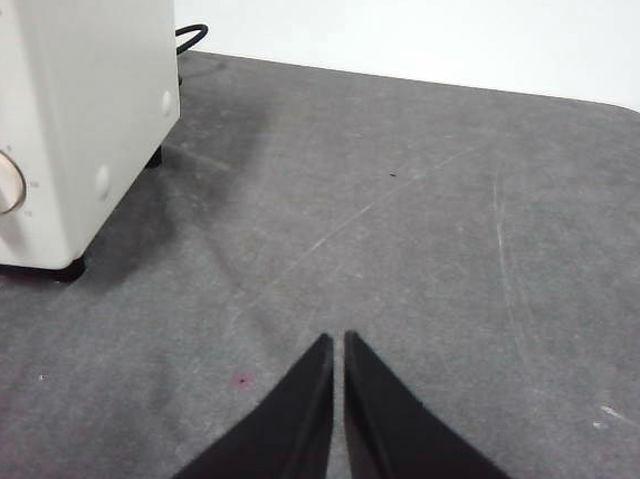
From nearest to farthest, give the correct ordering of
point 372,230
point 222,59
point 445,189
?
1. point 372,230
2. point 445,189
3. point 222,59

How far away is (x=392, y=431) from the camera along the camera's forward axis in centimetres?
7.8

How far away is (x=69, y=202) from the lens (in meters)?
0.250

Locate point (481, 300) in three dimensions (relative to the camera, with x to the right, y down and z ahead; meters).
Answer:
(0.103, 0.039, 0.319)

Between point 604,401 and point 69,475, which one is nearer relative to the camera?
point 69,475

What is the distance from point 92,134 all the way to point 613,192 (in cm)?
44.3

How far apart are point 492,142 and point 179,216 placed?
1.135 feet

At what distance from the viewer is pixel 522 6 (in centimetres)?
61.4

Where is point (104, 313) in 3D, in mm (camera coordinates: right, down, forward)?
(-116, 40, 279)

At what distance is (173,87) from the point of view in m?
0.394

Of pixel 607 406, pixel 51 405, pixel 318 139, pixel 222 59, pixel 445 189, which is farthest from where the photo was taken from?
pixel 222 59

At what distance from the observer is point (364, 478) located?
0.093 m

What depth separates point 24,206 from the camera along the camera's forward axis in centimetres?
24.1

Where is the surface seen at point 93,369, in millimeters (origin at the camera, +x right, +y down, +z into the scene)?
(-109, 62, 249)

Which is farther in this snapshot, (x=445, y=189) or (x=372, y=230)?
(x=445, y=189)

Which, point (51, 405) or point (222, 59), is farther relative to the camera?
point (222, 59)

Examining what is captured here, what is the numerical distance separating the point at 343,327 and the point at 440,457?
0.713ft

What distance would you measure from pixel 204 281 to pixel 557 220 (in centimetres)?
29.0

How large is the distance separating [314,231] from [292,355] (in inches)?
4.61

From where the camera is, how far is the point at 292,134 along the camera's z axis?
1.627ft

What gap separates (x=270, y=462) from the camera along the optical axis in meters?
0.071

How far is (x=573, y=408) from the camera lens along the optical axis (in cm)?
25.7

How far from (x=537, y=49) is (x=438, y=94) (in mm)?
140
